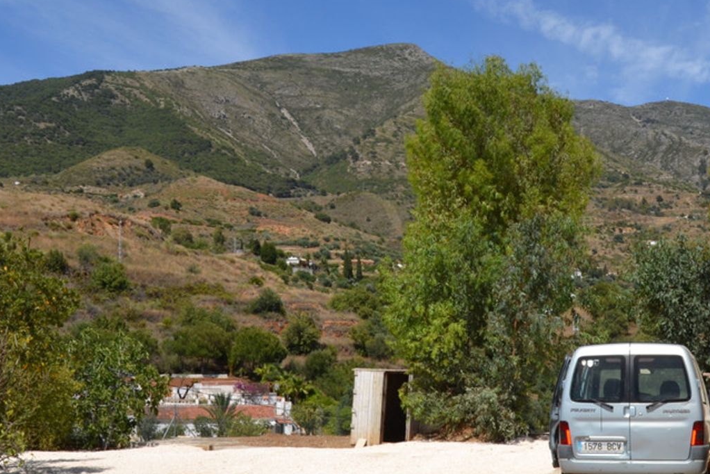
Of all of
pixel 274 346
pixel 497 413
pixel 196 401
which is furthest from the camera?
pixel 274 346

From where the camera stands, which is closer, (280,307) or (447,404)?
(447,404)

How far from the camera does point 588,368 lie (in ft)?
37.9

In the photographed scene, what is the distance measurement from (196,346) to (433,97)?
30520 millimetres

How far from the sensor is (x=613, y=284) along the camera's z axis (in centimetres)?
2560

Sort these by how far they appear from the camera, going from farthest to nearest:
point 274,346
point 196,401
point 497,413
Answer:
point 274,346
point 196,401
point 497,413

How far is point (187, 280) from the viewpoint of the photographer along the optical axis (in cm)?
6384

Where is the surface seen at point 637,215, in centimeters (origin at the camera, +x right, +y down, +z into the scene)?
(2248, -175, 7623)

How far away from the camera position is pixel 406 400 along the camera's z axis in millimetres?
21009

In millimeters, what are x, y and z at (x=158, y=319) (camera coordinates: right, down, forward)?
(-11215, 4750, 56503)

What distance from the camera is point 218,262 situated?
228 feet

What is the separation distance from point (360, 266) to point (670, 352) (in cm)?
6354

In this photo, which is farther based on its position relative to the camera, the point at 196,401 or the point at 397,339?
the point at 196,401

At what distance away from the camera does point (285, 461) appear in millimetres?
17553

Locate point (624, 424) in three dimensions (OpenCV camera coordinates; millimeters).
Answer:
(3115, 2167, 10986)

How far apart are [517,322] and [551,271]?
1306 millimetres

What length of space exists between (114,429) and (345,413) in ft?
37.7

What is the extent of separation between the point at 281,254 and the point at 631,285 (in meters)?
55.0

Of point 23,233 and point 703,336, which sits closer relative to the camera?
point 703,336

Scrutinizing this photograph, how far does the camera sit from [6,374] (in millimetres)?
11952

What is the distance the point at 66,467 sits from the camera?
17.1 m

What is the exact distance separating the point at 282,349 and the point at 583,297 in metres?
34.4

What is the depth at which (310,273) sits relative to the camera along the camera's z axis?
73018 millimetres
